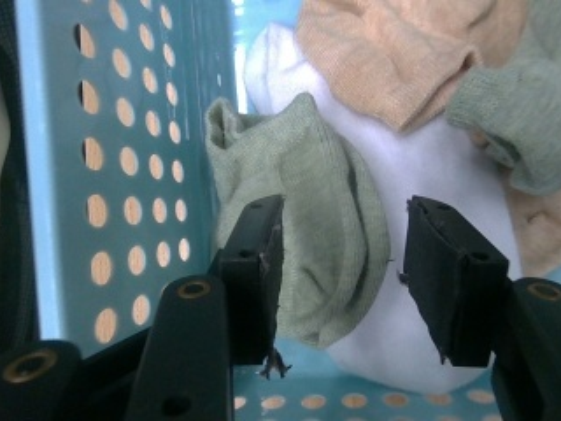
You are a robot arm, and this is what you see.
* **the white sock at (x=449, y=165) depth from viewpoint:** 0.13 m.
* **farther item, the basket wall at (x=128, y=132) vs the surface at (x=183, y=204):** The surface at (x=183, y=204).
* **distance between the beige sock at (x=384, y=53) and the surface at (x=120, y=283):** 0.12 m.
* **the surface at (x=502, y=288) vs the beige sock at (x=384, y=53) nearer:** The surface at (x=502, y=288).
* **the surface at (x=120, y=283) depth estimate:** 0.11 m.
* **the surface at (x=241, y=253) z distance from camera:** 0.08 m.
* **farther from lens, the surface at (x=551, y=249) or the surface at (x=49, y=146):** The surface at (x=551, y=249).
